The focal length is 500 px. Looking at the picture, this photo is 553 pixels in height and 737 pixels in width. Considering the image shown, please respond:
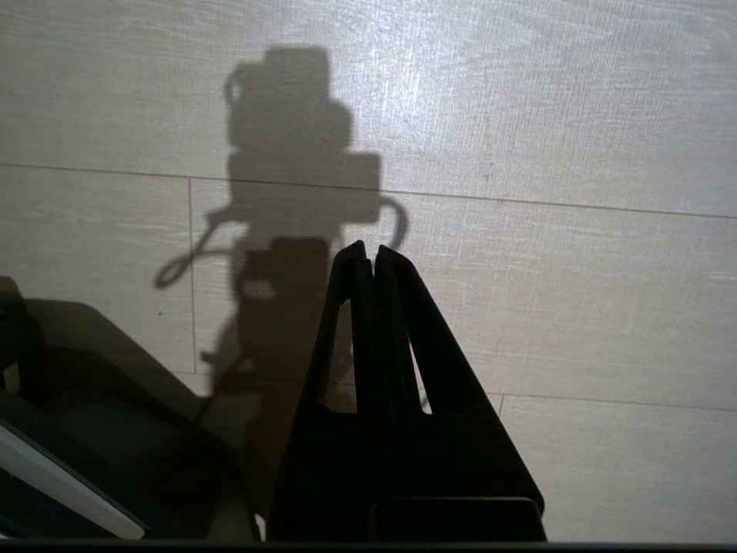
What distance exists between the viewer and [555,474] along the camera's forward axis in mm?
549

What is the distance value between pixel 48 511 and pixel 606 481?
53.7cm

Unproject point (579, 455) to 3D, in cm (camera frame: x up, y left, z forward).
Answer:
(-19.2, -22.4, 54.3)

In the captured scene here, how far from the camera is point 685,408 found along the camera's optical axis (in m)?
0.53

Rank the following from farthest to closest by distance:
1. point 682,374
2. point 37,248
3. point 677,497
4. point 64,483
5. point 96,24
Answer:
point 677,497, point 682,374, point 37,248, point 96,24, point 64,483

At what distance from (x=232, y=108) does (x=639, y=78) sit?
33.0cm

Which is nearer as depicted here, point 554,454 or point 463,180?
point 463,180

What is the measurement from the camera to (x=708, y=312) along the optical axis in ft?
1.61

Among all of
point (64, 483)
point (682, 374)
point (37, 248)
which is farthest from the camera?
point (682, 374)

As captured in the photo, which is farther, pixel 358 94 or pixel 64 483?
pixel 358 94

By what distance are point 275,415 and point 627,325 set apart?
35.9 cm

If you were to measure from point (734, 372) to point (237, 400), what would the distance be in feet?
1.65

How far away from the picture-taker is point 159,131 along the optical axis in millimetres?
406

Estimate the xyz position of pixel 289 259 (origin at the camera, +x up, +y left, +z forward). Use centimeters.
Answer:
(1.6, 7.3, 45.1)

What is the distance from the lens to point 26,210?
16.68 inches

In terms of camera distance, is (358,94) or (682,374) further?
(682,374)

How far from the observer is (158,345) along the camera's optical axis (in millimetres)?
476

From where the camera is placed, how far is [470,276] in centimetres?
46.3

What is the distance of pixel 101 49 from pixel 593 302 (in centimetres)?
48.2

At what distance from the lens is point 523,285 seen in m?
0.47

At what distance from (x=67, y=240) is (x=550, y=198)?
435 millimetres

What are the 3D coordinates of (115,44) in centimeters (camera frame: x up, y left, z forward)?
(18.5, 20.3, 38.1)

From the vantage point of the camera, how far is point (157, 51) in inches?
15.13
